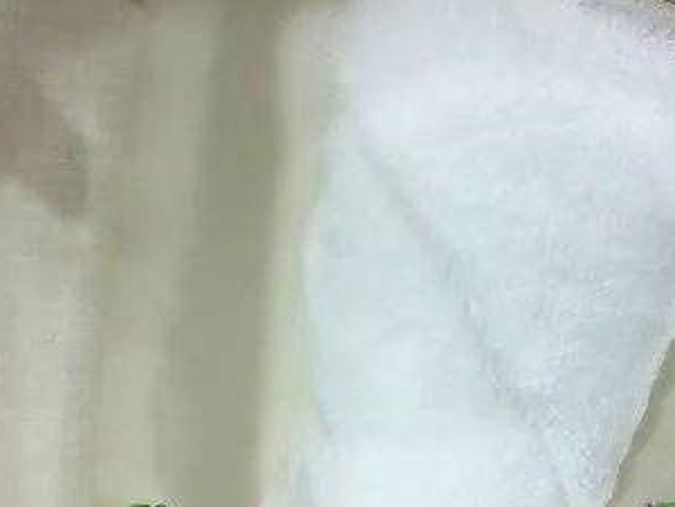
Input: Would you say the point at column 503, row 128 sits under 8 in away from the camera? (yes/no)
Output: yes
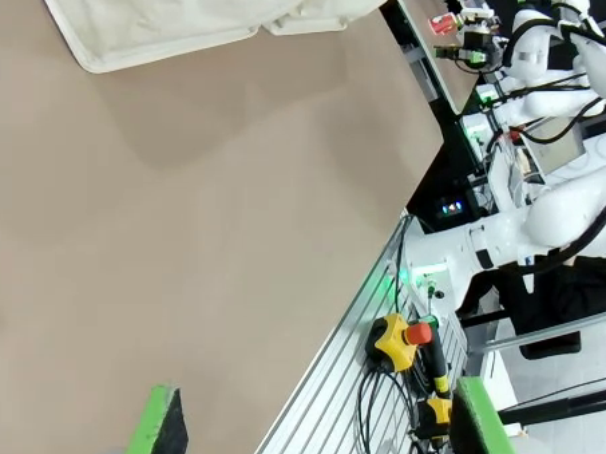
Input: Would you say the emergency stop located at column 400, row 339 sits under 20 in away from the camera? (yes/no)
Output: no
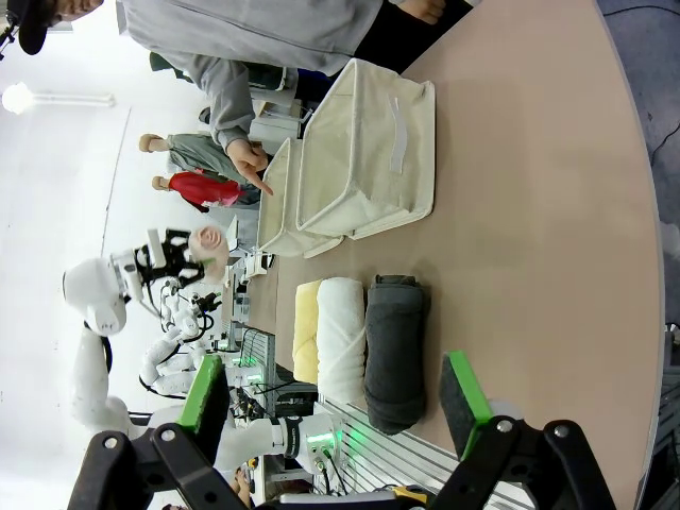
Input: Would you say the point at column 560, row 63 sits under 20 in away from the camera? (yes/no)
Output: yes
